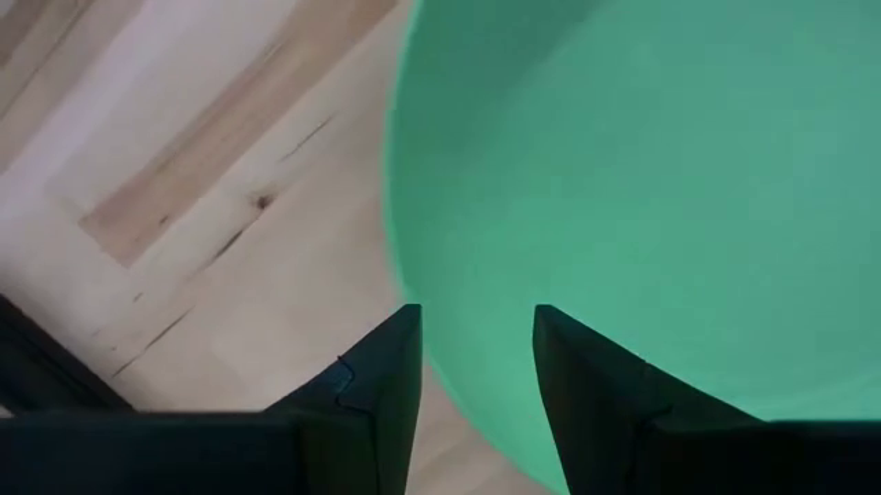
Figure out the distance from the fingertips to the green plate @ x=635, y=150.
I'd put it at 88 millimeters.
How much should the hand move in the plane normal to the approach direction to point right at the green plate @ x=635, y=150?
It's 55 millimeters right and 36 millimeters up in the gripper's frame.
